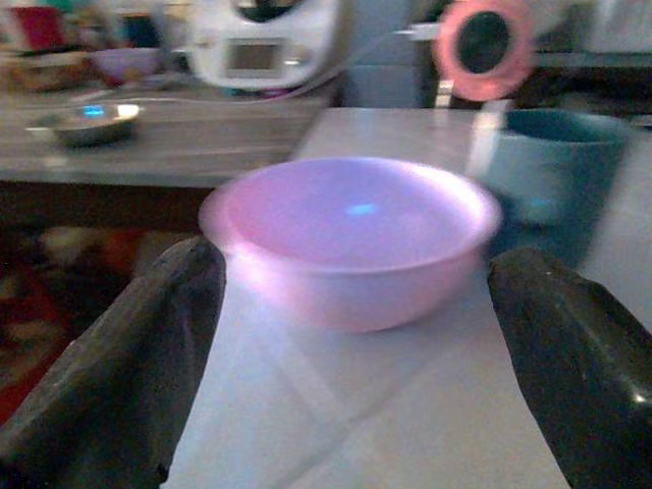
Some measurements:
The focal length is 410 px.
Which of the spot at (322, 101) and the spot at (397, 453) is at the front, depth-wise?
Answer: The spot at (397, 453) is nearer.
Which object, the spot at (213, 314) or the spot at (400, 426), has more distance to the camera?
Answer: The spot at (400, 426) is further away.
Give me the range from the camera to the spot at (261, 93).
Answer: 31.8 inches or so.
